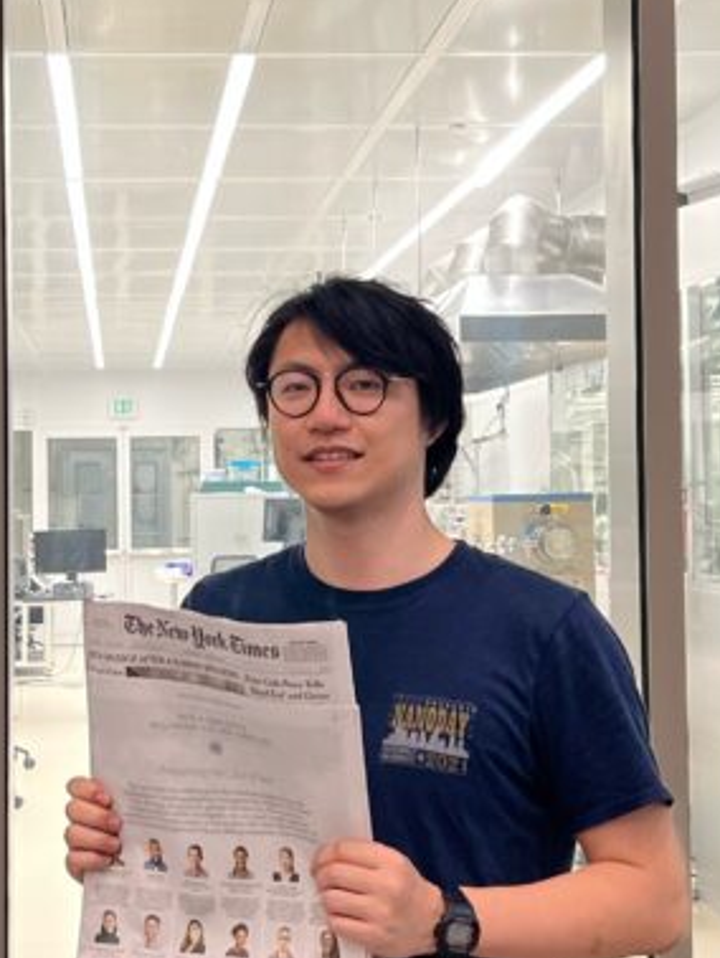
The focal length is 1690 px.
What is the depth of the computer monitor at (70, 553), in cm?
286.1
